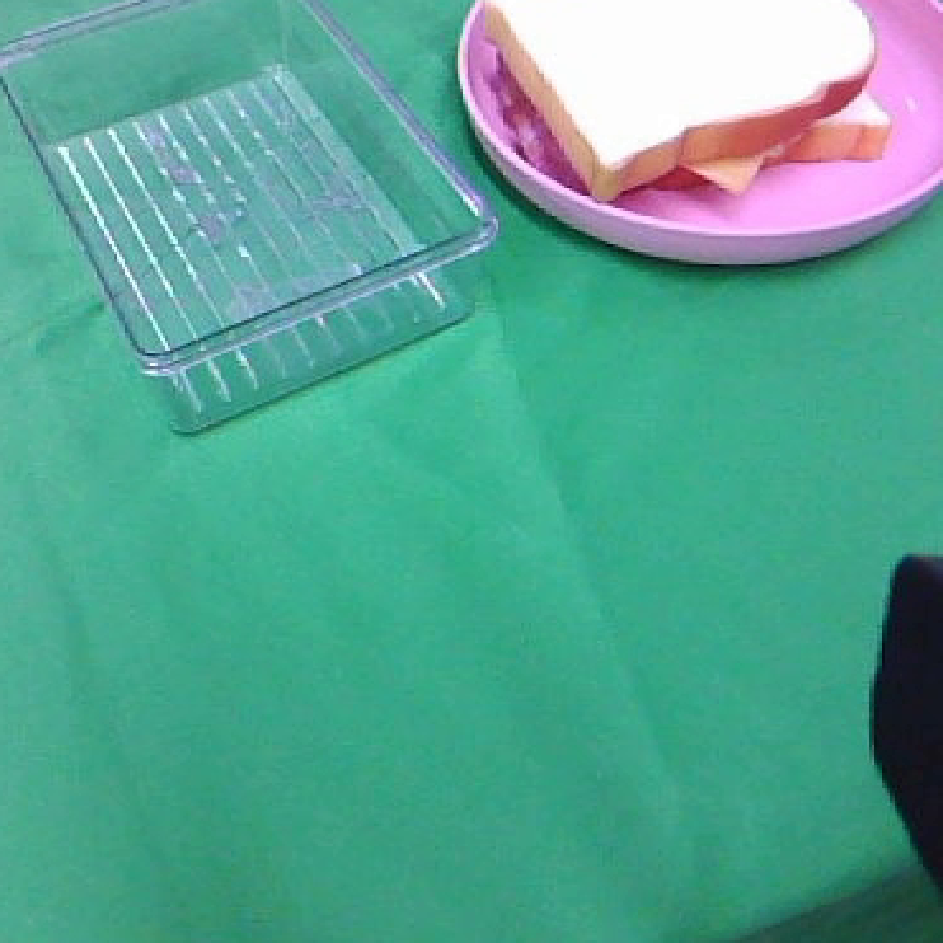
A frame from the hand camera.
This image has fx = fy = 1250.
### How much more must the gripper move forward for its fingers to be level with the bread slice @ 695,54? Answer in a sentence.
The bread slice @ 695,54 lies ahead of the gripper tips, along the gripper axis, by 41.0 cm.

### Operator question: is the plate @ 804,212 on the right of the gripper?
Yes.

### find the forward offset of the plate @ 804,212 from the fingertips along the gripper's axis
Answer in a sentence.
Along the tool axis, the plate @ 804,212 sits beyond the tool tip by 37.4 cm.

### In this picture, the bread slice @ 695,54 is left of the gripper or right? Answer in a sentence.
To grasp the bread slice @ 695,54, the jaws have to slide right.

